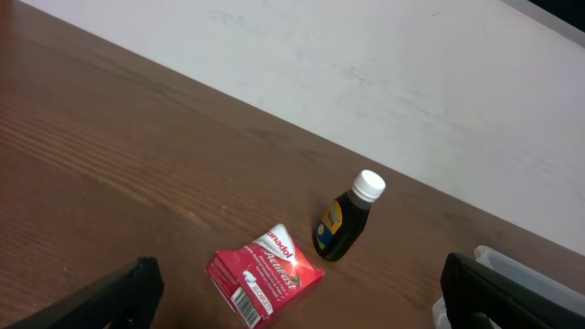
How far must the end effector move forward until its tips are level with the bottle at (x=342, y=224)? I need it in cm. 19.1 cm from the fingertips.
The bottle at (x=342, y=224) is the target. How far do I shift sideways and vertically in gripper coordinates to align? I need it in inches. You'd move 2.0 in to the right and 5.0 in down.
